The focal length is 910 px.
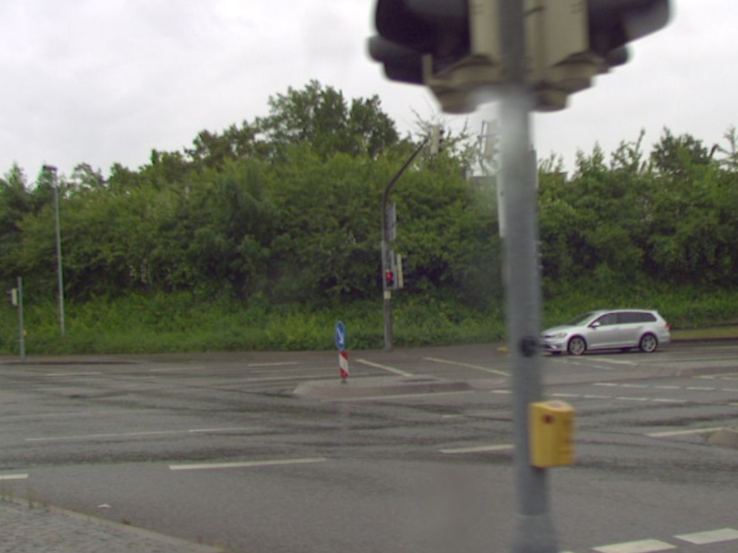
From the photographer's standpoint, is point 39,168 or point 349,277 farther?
point 39,168

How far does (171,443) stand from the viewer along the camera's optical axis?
11.5 m

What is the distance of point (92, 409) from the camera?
1668 cm

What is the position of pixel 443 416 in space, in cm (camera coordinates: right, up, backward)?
(114, -208, -1381)

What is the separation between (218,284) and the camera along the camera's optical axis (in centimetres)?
4159

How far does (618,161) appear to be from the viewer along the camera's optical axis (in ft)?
137

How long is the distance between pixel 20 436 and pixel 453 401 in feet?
23.5

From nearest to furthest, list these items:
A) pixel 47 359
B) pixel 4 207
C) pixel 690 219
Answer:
pixel 47 359, pixel 690 219, pixel 4 207

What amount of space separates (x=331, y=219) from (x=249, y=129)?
591 inches

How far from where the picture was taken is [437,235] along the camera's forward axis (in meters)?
40.3

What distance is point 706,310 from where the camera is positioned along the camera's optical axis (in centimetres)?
3836

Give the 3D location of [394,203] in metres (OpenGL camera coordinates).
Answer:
(1.12, 3.13, -40.12)

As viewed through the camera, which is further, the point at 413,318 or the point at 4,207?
the point at 4,207

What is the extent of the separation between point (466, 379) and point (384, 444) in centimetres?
1024

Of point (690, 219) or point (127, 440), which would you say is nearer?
point (127, 440)

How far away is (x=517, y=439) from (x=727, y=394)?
20.3 feet

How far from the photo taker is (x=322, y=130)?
51.1m

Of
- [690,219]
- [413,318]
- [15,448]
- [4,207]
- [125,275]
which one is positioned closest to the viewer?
[15,448]

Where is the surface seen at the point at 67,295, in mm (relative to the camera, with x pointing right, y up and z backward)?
(-14579, -933, -45137)

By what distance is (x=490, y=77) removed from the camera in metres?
2.95

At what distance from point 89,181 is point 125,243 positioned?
60.0ft

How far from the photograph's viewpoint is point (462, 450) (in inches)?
410

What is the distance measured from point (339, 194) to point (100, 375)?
15.1m
